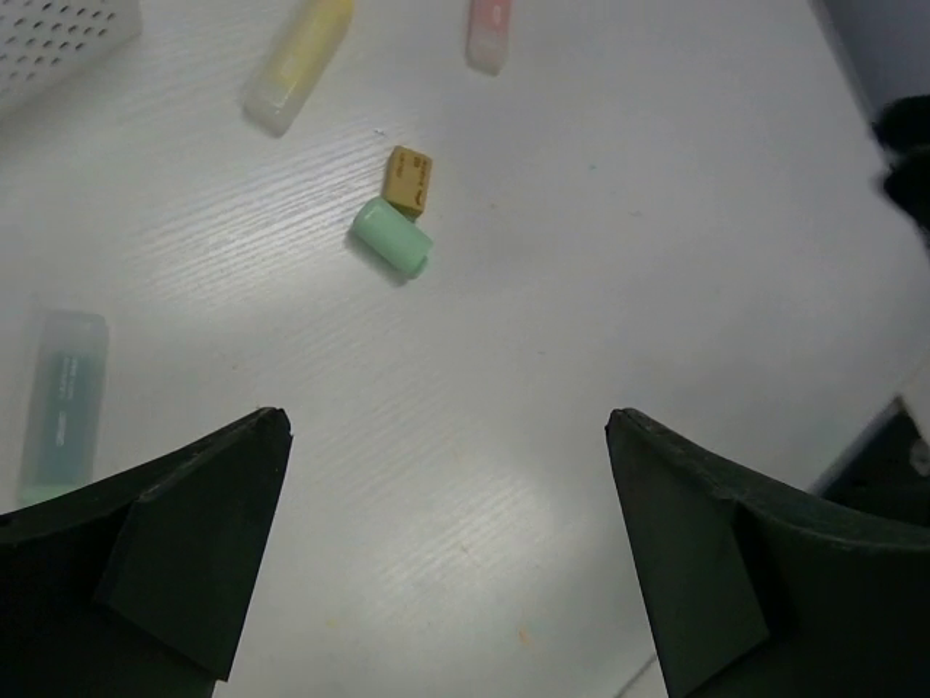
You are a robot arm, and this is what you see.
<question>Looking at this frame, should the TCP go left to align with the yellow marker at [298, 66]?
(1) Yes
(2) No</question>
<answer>1</answer>
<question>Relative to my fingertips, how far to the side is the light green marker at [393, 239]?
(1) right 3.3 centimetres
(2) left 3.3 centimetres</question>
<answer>2</answer>
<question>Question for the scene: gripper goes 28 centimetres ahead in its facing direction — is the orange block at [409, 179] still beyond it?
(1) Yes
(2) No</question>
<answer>2</answer>
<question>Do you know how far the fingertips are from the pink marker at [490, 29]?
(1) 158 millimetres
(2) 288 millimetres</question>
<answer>2</answer>
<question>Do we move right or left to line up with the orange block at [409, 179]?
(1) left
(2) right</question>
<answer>1</answer>
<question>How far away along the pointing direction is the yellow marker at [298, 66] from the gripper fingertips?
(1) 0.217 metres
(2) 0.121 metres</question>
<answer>1</answer>
